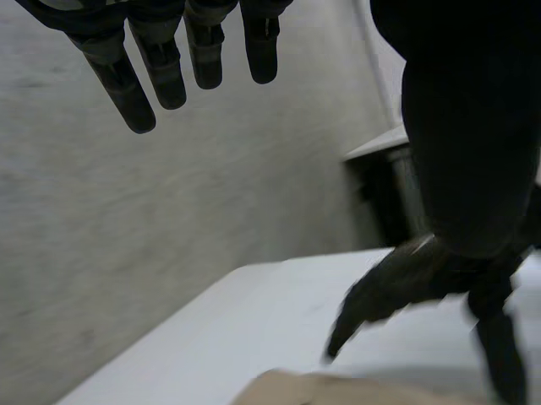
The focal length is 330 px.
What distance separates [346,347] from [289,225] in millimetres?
817

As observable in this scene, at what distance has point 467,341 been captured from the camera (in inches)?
14.93

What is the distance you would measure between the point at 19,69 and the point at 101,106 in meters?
0.156

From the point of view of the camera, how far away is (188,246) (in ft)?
2.843

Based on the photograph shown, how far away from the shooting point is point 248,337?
1.826ft

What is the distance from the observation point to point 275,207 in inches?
47.47

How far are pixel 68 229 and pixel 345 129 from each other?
152.9cm

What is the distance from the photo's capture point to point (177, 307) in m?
0.808

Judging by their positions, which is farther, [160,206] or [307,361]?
[160,206]

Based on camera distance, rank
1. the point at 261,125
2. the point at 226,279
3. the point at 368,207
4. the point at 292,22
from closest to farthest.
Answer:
the point at 226,279 → the point at 261,125 → the point at 292,22 → the point at 368,207

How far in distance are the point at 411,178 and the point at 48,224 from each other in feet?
4.868

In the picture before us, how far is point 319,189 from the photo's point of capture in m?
1.487

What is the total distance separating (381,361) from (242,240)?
26.84 inches

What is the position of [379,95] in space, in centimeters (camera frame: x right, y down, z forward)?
(82.6, -83.6, 251.5)

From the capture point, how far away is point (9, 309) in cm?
55.3

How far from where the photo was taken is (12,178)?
0.589 m

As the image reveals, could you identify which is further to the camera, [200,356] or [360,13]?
[360,13]

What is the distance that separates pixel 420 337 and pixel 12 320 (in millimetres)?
639

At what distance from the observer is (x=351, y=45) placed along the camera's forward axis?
2.203 metres

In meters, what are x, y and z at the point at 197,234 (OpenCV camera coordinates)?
(-0.200, 0.080, 0.899)

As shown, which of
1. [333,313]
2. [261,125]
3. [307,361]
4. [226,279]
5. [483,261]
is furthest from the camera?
[261,125]

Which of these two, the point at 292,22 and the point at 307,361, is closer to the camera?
the point at 307,361

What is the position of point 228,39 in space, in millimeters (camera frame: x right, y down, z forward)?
(-151, -588, 1164)
